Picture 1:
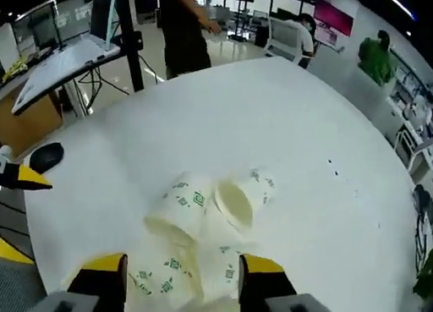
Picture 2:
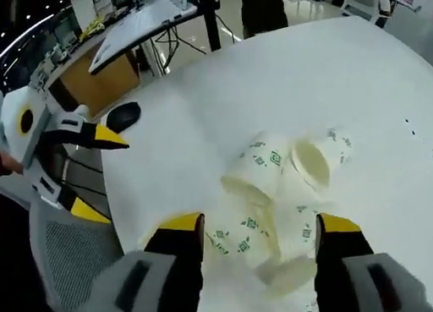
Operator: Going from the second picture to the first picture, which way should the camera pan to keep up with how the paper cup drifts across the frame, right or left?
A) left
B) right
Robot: A)
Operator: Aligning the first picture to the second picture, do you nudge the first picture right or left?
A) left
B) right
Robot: B)
